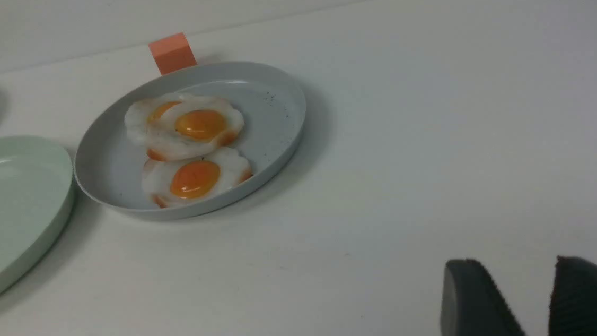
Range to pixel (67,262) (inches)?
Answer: Approx. 13.3 inches.
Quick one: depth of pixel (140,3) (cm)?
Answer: Approx. 53.2 centimetres.
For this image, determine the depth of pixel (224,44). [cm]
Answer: Approx. 53.5 centimetres.
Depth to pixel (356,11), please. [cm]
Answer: Approx. 53.0 centimetres.
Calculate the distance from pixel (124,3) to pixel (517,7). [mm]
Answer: Approx. 408 millimetres.
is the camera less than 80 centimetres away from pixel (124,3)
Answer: Yes.
